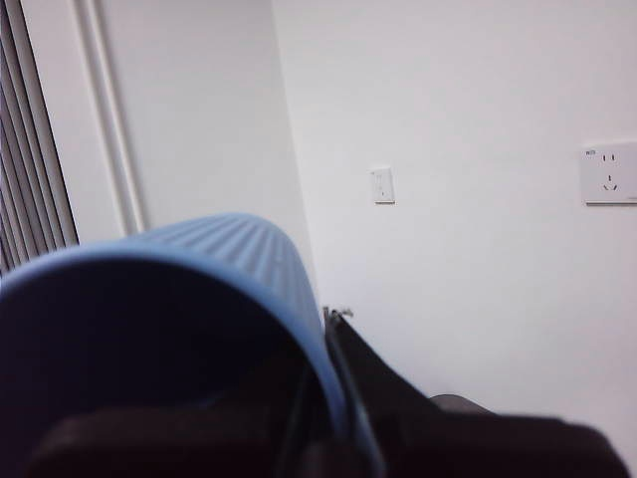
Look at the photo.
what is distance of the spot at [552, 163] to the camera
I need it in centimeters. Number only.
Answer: 74.8
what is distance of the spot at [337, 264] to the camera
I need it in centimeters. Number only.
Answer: 136.9
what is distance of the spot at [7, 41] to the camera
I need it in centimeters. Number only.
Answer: 118.7
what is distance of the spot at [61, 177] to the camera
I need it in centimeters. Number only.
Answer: 127.5
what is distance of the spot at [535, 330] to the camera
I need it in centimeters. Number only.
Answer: 83.5
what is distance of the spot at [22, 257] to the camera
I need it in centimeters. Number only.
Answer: 132.9
